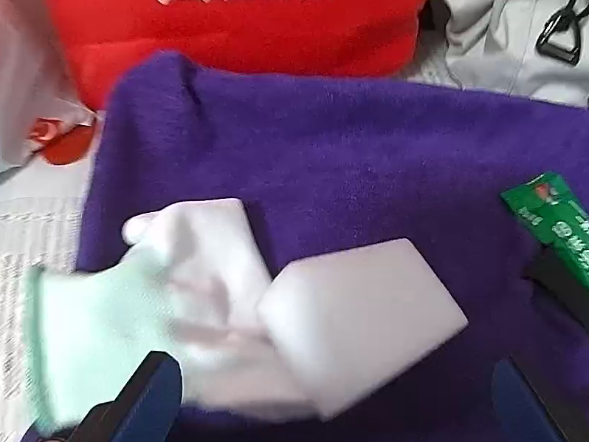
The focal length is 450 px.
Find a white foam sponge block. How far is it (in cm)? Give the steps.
Location: (350, 318)
Endpoints: (319, 255), (398, 374)
Apparent size = sqrt((398 - 319)**2 + (374 - 255)**2) = 143 px
Real size ~ 5.3 cm
Depth = focal length * real size / apparent size = 450 * 5.3 / 143 = 16.7 cm
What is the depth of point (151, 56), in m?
0.220
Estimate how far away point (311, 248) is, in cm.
22.8
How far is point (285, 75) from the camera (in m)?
0.247
